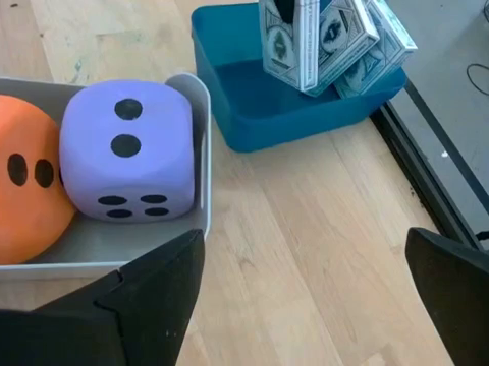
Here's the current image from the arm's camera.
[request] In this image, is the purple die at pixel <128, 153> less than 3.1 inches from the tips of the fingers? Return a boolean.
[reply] False
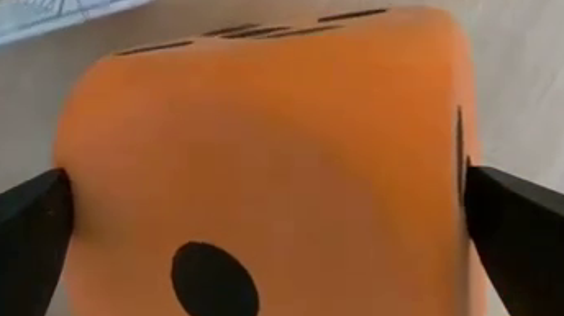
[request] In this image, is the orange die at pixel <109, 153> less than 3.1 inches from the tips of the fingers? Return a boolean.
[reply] True
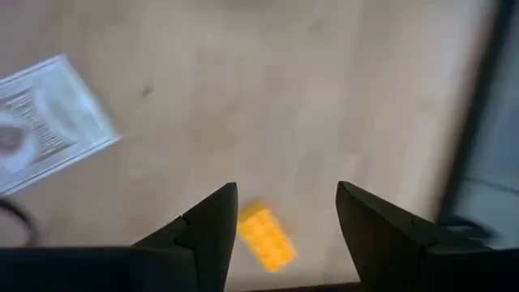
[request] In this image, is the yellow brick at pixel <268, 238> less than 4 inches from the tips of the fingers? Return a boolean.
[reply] False
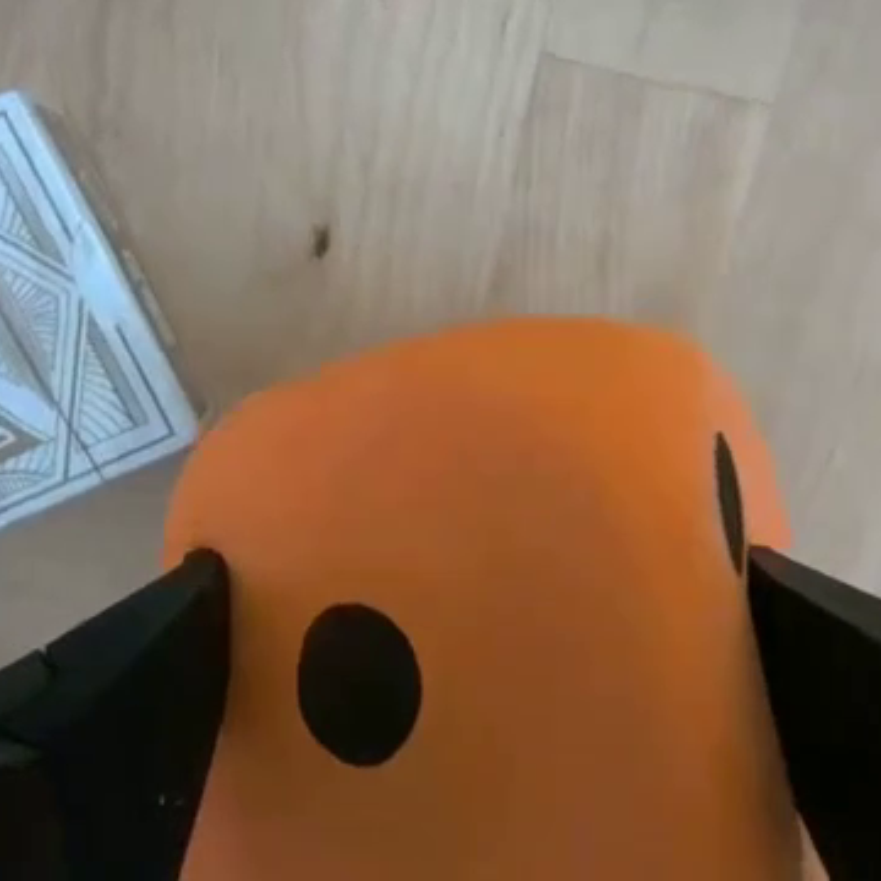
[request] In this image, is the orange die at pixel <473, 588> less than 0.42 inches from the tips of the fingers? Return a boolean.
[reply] False
